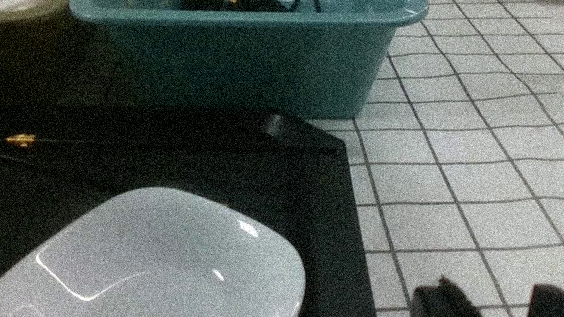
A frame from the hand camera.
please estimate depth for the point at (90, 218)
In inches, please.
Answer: The depth is 11 inches.
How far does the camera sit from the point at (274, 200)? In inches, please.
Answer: I'd say 13 inches.
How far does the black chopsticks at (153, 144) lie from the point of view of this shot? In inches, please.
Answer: The black chopsticks at (153, 144) sits about 15 inches away.
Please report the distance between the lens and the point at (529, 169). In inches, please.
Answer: It's about 15 inches away.
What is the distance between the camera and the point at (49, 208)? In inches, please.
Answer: Depth: 13 inches.
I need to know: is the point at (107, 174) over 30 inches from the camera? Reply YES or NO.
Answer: NO.
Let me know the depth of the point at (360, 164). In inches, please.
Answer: It's roughly 15 inches from the lens.
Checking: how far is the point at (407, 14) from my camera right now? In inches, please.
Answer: About 14 inches from the camera.
